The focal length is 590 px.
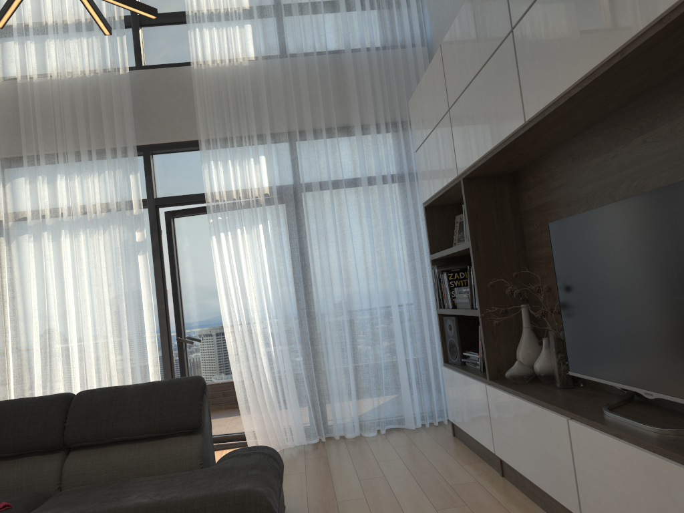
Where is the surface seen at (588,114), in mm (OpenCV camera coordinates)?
(957, -552, 2302)

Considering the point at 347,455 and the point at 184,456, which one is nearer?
the point at 184,456

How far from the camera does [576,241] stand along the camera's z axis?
98.0 inches

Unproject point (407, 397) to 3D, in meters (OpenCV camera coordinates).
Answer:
(0.51, 1.08, 4.56)

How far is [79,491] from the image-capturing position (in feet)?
8.09

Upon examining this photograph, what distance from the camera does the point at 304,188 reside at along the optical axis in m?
4.63

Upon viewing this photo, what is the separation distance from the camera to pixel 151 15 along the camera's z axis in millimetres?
1784

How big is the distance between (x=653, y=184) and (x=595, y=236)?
29cm

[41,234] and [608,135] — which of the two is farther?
[41,234]

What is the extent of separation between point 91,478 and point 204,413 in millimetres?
571

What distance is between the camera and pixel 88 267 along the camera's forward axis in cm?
457

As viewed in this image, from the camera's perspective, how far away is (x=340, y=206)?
4706 mm

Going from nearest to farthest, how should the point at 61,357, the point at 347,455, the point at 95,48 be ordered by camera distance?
the point at 347,455 < the point at 61,357 < the point at 95,48

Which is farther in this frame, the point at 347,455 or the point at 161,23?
the point at 161,23

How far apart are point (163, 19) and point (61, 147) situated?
54.0 inches

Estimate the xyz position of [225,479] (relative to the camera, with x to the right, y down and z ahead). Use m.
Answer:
(-0.47, 0.90, 2.38)

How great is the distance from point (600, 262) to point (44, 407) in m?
2.63

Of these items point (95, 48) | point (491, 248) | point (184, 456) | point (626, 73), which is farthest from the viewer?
point (95, 48)

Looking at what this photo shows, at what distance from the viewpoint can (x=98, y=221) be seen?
4.50 metres

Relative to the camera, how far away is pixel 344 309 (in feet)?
15.2

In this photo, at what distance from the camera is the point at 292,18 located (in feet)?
15.6

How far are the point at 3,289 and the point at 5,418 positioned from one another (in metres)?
2.01

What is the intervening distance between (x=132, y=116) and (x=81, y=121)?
0.38 meters
